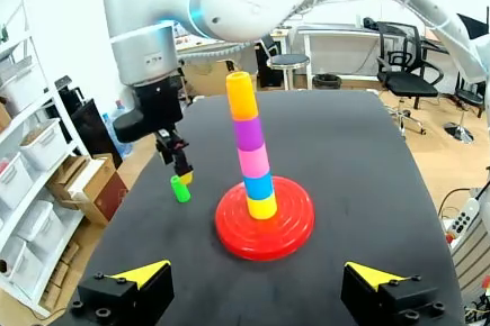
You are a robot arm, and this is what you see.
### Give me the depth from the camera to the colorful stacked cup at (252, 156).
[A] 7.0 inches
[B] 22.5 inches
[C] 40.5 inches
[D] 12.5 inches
[D]

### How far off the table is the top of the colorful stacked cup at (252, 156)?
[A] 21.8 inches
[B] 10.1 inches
[B]

